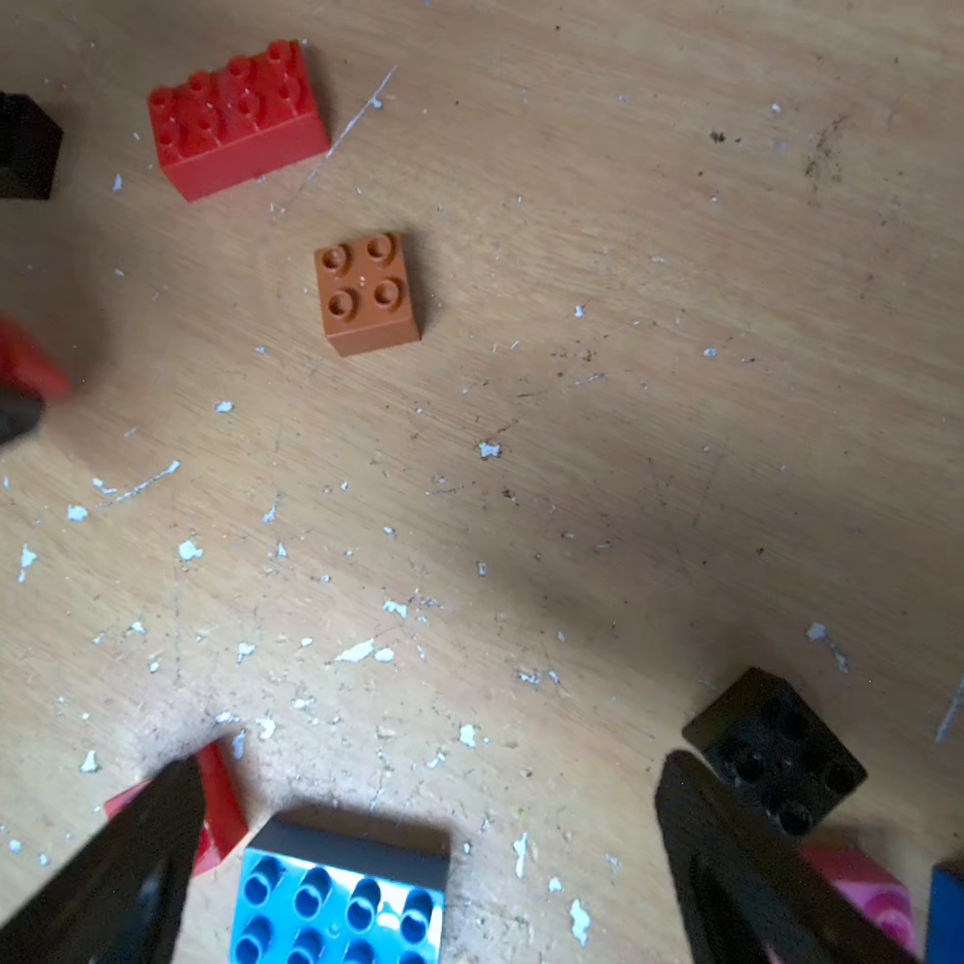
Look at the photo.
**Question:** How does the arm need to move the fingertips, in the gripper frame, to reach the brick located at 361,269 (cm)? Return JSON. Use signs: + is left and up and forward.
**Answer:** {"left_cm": 2.1, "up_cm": 6.4, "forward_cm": 13.7}

